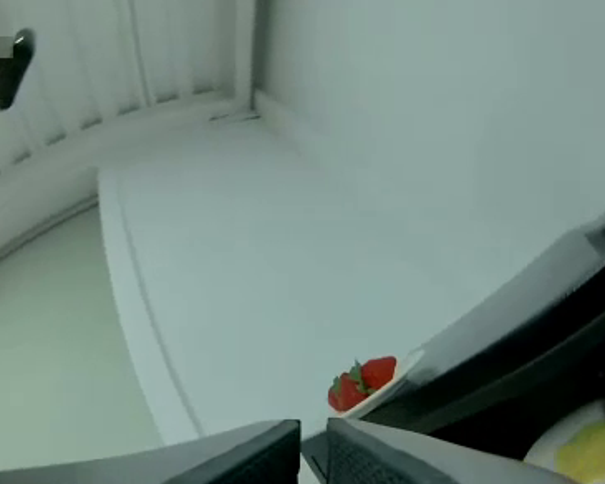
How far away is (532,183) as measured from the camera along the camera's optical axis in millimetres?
548

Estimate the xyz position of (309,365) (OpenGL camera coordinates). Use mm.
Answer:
(17, -351, -655)

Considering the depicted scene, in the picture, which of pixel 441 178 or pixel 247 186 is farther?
pixel 247 186

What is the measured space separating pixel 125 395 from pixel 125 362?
123 mm

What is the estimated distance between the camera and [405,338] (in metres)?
0.726

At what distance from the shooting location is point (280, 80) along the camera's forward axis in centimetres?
136.0

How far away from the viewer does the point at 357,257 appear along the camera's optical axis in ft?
3.034

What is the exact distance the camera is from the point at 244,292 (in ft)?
2.595

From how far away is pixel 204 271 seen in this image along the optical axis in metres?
0.831

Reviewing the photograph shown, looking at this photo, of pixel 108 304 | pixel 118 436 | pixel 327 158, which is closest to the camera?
pixel 118 436

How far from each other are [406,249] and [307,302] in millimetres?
484

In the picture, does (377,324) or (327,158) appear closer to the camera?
(377,324)

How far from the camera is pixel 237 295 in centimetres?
78.2

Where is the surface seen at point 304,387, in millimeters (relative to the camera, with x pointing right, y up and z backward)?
(1, -398, -613)

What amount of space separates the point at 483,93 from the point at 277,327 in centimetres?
91.8

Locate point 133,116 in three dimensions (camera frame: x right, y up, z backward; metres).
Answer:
(-0.999, 0.787, -1.333)

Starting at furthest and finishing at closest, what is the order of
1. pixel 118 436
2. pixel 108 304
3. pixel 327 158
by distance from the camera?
pixel 327 158, pixel 108 304, pixel 118 436

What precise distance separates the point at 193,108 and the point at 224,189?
725mm

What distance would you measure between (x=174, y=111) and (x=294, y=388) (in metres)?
1.589

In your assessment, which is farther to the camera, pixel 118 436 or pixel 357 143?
pixel 357 143

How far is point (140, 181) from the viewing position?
1.113 meters

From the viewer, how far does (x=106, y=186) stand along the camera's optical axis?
1082 millimetres

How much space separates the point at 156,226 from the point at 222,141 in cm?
65.6
